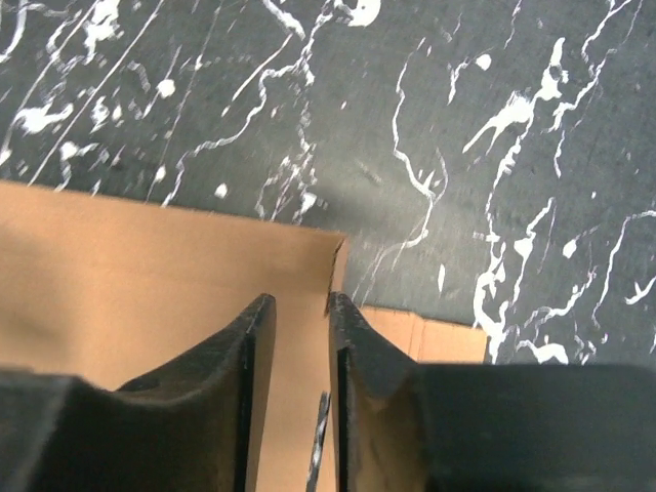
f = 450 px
To reach the cardboard at pixel (64, 282), the hand has to go left.
Only counting the approach direction, the cardboard at pixel (64, 282) is forward of the fingertip plane by 30 millimeters.
